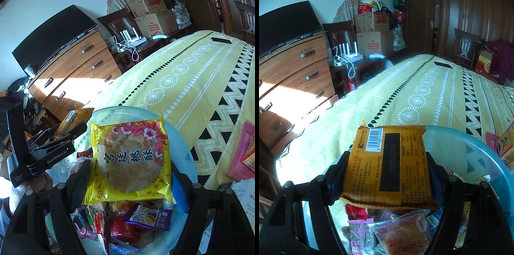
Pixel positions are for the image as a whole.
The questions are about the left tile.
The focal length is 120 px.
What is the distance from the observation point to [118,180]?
90 mm

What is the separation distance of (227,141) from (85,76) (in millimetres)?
1065

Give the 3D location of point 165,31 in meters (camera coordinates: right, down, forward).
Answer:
(0.423, -1.102, 0.993)

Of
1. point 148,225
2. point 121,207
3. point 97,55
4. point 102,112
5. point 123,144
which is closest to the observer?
point 123,144

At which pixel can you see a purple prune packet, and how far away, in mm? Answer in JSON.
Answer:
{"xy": [149, 217], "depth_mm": 140}

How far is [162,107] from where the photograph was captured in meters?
0.372

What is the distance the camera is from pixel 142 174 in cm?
9.1

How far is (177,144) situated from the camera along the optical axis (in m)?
0.173

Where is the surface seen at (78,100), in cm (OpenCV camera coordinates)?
(-44.8, -24.5, 103.1)

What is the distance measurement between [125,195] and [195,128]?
28.2cm

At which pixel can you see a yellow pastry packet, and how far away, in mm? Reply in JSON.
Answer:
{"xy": [129, 162], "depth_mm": 97}

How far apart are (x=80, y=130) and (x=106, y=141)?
11.1cm

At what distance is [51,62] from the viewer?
2.312ft

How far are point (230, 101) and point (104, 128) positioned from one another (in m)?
0.400

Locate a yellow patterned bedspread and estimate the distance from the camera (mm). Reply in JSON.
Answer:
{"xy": [197, 74], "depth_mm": 385}

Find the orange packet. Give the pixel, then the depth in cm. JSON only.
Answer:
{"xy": [75, 118], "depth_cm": 22.4}

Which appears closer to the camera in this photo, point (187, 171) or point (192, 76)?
point (187, 171)

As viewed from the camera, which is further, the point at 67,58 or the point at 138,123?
the point at 67,58

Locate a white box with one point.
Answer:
(250, 194)

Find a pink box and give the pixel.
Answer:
(240, 157)

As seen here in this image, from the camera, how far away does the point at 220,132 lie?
25.5 centimetres

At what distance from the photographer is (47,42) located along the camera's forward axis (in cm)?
72.1

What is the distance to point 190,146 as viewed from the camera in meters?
0.269
